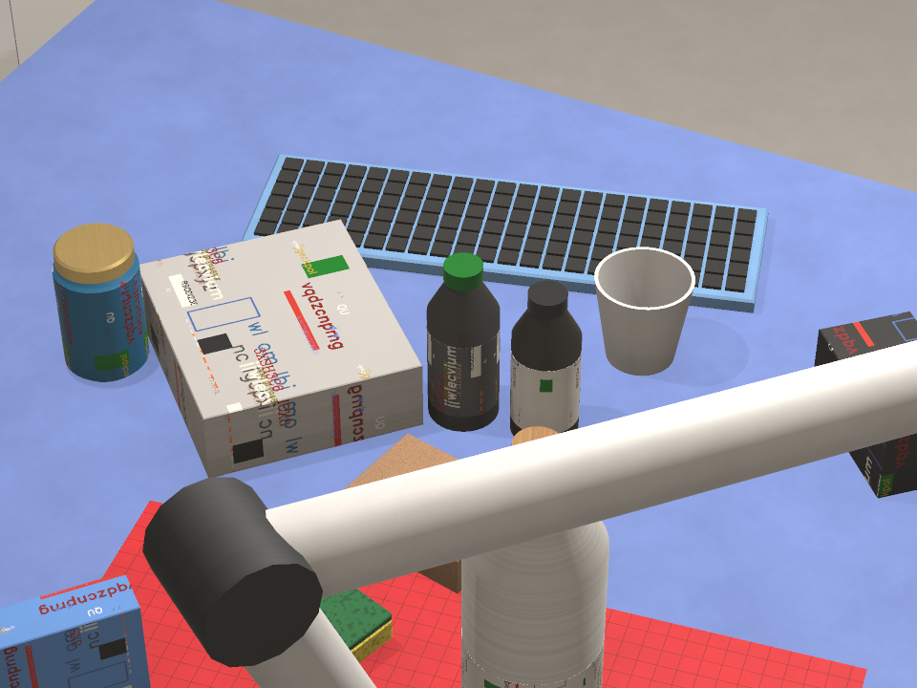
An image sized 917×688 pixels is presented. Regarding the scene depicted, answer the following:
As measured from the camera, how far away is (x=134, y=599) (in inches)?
60.26

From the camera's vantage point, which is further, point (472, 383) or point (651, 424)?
point (472, 383)

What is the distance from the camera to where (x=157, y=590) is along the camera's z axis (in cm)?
167.1

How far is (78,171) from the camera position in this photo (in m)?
2.06

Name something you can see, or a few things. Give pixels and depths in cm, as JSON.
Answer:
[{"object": "jar", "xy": [100, 302], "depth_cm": 178.6}, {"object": "keyboard", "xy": [512, 225], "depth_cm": 197.2}]

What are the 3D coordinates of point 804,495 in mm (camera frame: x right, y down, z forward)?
(260, 114, 1744)

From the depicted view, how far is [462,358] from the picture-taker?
68.96 inches

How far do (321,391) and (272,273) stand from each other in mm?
147

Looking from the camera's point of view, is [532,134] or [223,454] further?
[532,134]

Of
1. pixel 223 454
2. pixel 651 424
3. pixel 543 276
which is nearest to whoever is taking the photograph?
pixel 651 424

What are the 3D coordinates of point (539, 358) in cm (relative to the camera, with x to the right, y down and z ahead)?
(6.0, 1.1, 172.6)

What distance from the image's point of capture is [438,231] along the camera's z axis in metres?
1.97

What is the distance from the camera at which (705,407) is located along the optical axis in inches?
43.11

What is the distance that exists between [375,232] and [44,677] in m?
0.57

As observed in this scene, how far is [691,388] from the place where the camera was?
1.84m

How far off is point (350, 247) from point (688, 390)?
0.29 metres

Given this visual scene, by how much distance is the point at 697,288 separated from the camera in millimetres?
1912

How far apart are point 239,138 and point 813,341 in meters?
0.56
